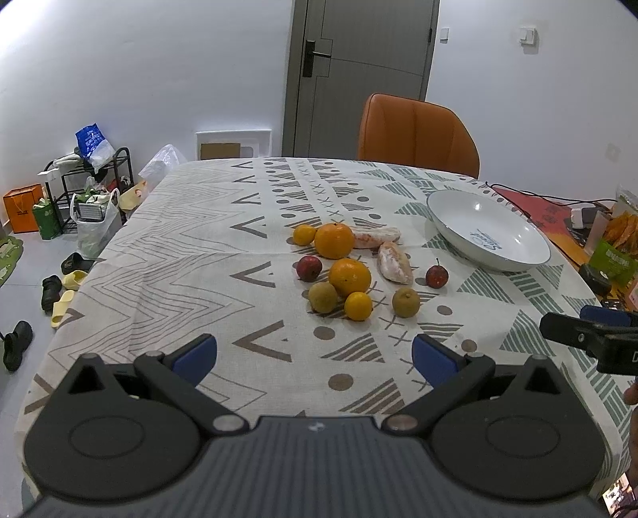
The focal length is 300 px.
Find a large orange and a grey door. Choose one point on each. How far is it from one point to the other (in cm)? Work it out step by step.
Large orange: at (349, 277), depth ≈ 26.3 cm
Grey door: at (361, 71), depth ≈ 149.0 cm
Offset across the image ≈ 119.8 cm
Depth offset = 149.0 - 26.3 = 122.7 cm
Distance = √(offset across the image² + depth offset²) = √(119.8² + 122.7²) = 171.5 cm
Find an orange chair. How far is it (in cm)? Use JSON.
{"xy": [416, 137], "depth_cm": 88.6}
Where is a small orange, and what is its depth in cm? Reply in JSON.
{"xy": [304, 234], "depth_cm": 33.3}
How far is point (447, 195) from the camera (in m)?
0.438
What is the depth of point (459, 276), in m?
0.321
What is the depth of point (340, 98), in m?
1.581
